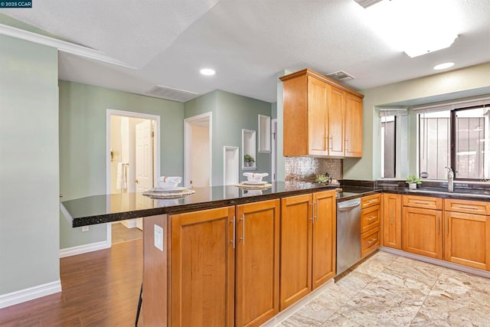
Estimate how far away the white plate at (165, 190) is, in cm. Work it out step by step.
Opposite edges: (148, 191), (189, 190)
Real size ~ 29.0 cm
Size in the image = sqrt((189 - 148)**2 + (191 - 190)**2) = 41 px
Focal length ~ 240 px
Distance from the camera = focal length * real size / size in the image = 240 * 29.0 / 41 = 169.8 cm
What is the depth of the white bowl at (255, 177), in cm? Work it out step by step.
Opposite edges: (242, 174), (268, 175)
Real size ~ 24.3 cm
Size in the image = sqrt((268 - 242)**2 + (175 - 174)**2) = 26 px
Distance from the camera = focal length * real size / size in the image = 240 * 24.3 / 26 = 224.3 cm
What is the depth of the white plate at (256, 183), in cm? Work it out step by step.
Opposite edges: (242, 183), (267, 183)
Real size ~ 24.2 cm
Size in the image = 267 - 242 = 25 px
Distance from the camera = focal length * real size / size in the image = 240 * 24.2 / 25 = 232.3 cm
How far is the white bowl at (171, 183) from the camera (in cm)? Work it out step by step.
Opposite edges: (158, 182), (181, 182)
Real size ~ 16.7 cm
Size in the image = 181 - 158 = 23 px
Distance from the camera = focal length * real size / size in the image = 240 * 16.7 / 23 = 174.3 cm
